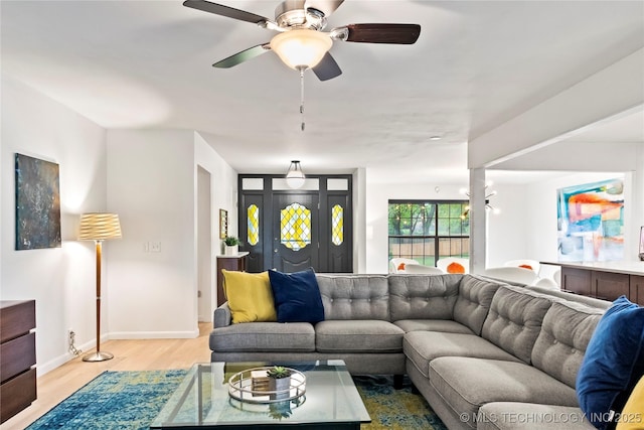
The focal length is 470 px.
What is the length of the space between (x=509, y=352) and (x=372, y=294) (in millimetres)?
1426

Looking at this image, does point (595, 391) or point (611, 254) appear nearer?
point (595, 391)

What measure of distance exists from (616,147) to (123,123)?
19.6 feet

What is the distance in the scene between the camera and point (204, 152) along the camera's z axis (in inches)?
240

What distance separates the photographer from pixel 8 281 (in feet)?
11.4

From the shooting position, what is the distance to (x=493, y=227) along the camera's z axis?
36.7 feet

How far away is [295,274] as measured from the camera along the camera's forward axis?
13.4 feet

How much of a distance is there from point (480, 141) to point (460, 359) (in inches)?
144

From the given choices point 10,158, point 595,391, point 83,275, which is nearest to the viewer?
point 595,391

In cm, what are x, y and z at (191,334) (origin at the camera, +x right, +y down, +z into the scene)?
(-150, 138, 537)

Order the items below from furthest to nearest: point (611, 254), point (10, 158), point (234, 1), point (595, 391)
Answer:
1. point (611, 254)
2. point (10, 158)
3. point (234, 1)
4. point (595, 391)

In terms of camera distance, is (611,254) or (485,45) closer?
(485,45)

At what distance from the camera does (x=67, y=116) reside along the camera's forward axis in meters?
4.39

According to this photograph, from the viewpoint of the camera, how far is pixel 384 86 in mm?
3768

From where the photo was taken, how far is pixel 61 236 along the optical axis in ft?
14.2

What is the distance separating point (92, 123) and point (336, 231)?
572cm

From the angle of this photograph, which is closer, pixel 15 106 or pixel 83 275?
pixel 15 106

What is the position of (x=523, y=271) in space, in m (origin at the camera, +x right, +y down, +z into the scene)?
(2.42, 0.68, 5.60)

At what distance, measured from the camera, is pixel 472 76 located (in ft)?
11.5

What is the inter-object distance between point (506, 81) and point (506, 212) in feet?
26.9

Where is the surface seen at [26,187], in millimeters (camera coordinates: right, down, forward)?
(-2328, -214, 3684)

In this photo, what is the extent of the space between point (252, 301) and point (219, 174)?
3870 millimetres

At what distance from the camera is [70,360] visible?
14.5ft
